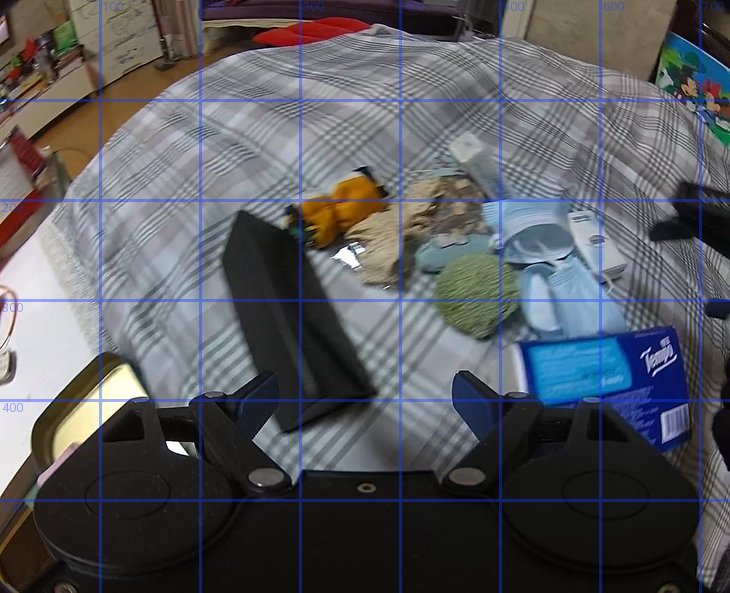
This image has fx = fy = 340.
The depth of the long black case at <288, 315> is 8 in.
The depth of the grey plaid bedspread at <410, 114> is 15 in.
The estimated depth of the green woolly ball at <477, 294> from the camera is 9 in.
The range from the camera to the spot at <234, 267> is 10 in.
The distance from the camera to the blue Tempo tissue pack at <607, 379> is 7 in.
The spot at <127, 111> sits 51 in from the camera.
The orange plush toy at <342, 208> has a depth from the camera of 11 in.
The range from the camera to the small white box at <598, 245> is 10 in.
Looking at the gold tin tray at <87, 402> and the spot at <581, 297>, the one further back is the gold tin tray at <87, 402>.
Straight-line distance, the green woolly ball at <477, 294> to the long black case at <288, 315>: 5 in.
